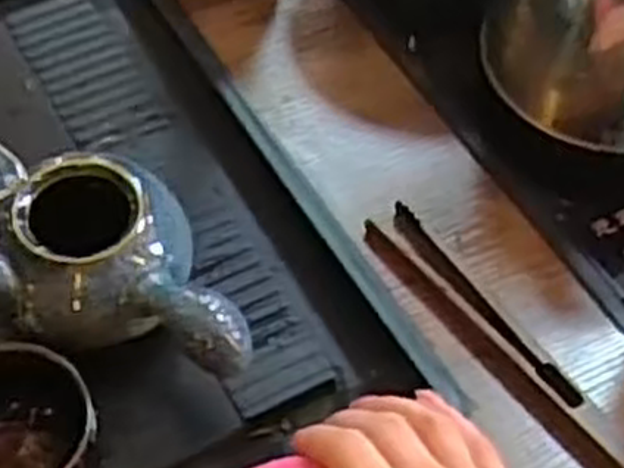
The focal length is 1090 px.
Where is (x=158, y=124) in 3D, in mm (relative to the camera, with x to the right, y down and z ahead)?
(-85, -60, 613)

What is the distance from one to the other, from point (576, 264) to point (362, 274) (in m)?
0.107

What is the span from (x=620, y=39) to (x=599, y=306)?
129mm

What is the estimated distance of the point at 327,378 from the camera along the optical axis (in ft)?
1.688

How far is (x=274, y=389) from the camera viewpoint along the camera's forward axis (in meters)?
0.504

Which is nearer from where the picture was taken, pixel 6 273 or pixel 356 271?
pixel 6 273

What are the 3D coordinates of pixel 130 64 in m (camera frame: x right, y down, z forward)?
(-0.104, -0.096, 0.637)

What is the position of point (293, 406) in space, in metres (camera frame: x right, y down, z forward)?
(-0.009, 0.082, 0.511)

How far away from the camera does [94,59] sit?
63.7 centimetres

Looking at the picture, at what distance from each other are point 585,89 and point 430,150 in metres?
0.084

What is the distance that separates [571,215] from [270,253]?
0.191 metres

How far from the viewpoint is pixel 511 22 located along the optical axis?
57.5cm

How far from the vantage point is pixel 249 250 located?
21.84 inches

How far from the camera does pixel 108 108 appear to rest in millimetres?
617

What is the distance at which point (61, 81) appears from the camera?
62.4 centimetres

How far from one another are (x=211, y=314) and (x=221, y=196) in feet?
0.464

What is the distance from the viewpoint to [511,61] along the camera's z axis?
58.5 centimetres

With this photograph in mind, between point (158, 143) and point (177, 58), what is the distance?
0.202ft

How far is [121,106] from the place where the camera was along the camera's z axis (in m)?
0.618
